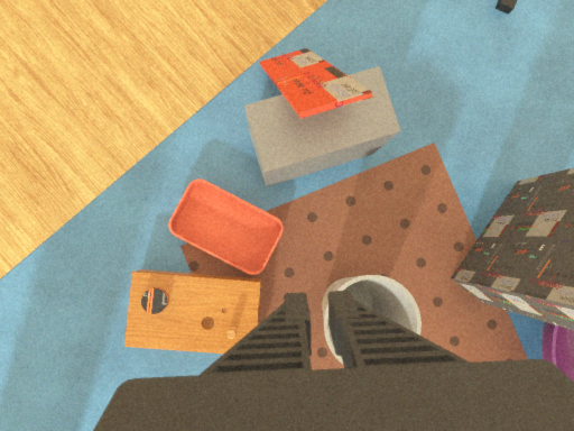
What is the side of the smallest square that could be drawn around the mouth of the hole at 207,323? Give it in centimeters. ~1.1 centimetres
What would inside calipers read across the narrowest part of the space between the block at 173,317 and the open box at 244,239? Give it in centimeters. ~0.5 centimetres
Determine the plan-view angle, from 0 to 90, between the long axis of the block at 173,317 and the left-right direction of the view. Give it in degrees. ~5°
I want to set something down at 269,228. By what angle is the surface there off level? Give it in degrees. ~0°
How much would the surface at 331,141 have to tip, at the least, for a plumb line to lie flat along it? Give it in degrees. ~90°
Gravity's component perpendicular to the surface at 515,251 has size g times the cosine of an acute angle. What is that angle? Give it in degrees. ~90°
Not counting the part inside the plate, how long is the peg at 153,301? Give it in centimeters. ~0.8 centimetres
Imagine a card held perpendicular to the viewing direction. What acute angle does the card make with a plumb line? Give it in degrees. ~86°
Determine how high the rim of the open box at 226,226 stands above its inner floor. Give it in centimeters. ~1.6 centimetres
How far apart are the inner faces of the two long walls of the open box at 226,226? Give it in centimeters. ~5.2 centimetres
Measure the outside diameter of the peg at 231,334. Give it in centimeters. ~0.7 centimetres
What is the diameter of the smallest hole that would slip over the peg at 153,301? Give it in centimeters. ~2.1 centimetres
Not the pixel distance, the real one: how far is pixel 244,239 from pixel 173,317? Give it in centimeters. ~9.2 centimetres
